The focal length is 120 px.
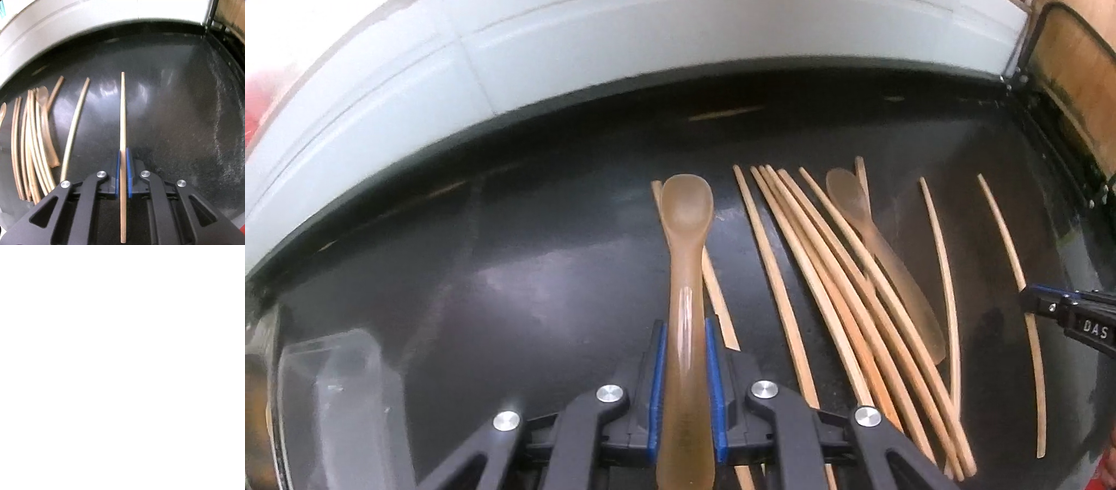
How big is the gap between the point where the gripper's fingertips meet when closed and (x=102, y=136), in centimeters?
4.2

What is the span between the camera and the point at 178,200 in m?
0.054

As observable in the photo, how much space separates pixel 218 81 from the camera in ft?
0.522

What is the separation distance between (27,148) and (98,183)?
0.174 meters

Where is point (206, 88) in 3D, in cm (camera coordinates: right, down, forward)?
(14.7, -6.1, 15.8)

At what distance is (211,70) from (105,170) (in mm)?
256

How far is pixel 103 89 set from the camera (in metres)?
0.175

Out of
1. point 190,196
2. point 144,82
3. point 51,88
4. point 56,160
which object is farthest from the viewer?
point 51,88

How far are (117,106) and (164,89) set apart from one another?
0.250 feet

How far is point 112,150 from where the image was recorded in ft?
0.478

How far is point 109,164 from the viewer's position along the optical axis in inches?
3.66

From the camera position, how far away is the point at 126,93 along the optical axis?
0.552ft

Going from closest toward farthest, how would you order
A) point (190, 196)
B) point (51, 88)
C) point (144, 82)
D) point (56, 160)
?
1. point (190, 196)
2. point (56, 160)
3. point (144, 82)
4. point (51, 88)

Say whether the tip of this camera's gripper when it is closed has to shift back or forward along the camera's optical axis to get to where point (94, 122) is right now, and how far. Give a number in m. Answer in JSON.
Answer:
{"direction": "forward", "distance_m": 0.031}

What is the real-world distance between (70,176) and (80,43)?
0.860ft

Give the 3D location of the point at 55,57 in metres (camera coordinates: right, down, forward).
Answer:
(-0.163, -0.157, 0.213)

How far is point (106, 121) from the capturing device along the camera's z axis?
0.158 m

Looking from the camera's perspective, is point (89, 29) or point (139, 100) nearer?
point (139, 100)

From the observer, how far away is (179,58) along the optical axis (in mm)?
182

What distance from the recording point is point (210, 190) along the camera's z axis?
0.361 feet

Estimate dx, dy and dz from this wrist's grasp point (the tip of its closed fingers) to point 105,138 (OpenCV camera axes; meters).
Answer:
(-0.025, -0.016, 0.023)

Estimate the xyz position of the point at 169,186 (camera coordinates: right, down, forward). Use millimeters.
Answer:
(33, 45, 69)

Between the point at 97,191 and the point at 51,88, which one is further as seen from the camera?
the point at 51,88

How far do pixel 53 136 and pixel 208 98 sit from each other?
26.2cm

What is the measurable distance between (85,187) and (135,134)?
0.099 metres

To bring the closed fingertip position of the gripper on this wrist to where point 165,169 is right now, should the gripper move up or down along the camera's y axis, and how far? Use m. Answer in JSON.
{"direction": "down", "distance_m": 0.021}

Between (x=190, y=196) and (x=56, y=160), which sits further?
(x=56, y=160)
